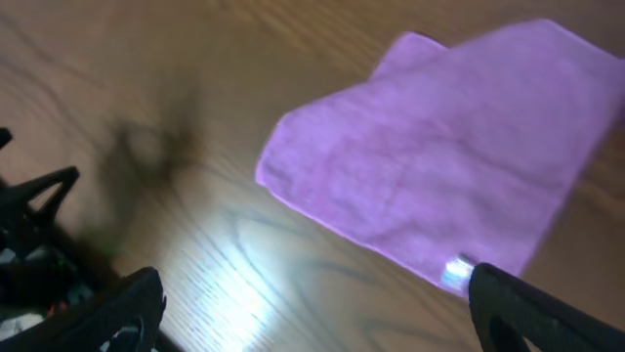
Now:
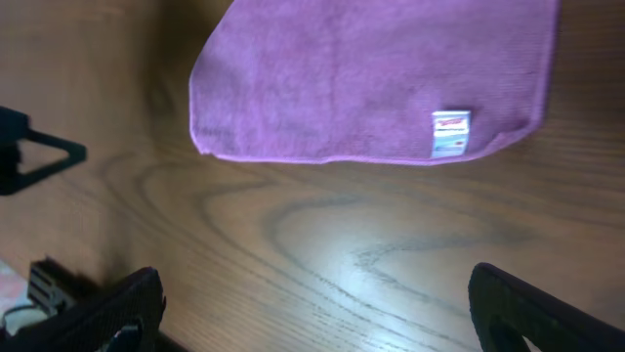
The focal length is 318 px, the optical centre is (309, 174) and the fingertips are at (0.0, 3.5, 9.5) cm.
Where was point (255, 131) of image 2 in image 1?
[313, 191]
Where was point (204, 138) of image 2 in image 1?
[268, 175]
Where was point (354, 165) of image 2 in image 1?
[383, 258]
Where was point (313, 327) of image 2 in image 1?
out of view
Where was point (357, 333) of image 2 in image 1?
out of view
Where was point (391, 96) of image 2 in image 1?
[430, 228]
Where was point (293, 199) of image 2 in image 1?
[324, 258]
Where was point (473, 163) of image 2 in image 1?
[464, 299]
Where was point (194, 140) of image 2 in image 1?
[258, 171]
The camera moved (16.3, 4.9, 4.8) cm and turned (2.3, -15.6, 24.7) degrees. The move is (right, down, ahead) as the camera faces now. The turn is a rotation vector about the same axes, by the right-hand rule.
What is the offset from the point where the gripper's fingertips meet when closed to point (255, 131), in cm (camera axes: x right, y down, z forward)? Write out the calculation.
Same point in image 1: (313, 191)
Lens distortion: small
Corrected for the turn = (313, 191) rotated by (-2.3, 15.6, -24.7) degrees = (410, 182)
Parallax in x = 410 - 255 = 155 px
Pixels from centre = 410 - 309 = 101 px
Depth = (focal length · move right - pixels from centre · move ahead) / parallax = (318 · 16.3 - 101 · 4.8) / 155 = (5183.4 - 484.8) / 155 = 4698.6 / 155 = 30.3 cm
Right of the camera = (x - centre x) · depth / focal length = (255 - 309) · 30.3 / 318 = -5.1 cm
Down from the camera = (y - centre y) · depth / focal length = (131 - 174) · 30.3 / 318 = -4.1 cm
Offset = (right, down, depth) - fingertips = (-5.1, -4.1, 30.3) - (0.0, 3.5, 9.5) = (-5.1, -7.6, 20.8) cm
Between the fingers? no
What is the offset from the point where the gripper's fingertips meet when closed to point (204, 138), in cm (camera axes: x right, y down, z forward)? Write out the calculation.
Same point in image 1: (268, 175)
Lens distortion: small
Corrected for the turn = (268, 175) rotated by (-2.3, 15.6, -24.7) degrees = (359, 186)
Parallax in x = 359 - 204 = 155 px
Pixels from centre = 359 - 309 = 50 px
Depth = (focal length · move right - pixels from centre · move ahead) / parallax = (318 · 16.3 - 50 · 4.8) / 155 = (5183.4 - 240) / 155 = 4943.4 / 155 = 31.9 cm
Right of the camera = (x - centre x) · depth / focal length = (204 - 309) · 31.9 / 318 = -10.5 cm
Down from the camera = (y - centre y) · depth / focal length = (138 - 174) · 31.9 / 318 = -3.6 cm
Offset = (right, down, depth) - fingertips = (-10.5, -3.6, 31.9) - (0.0, 3.5, 9.5) = (-10.5, -7.1, 22.4) cm
Between the fingers? no
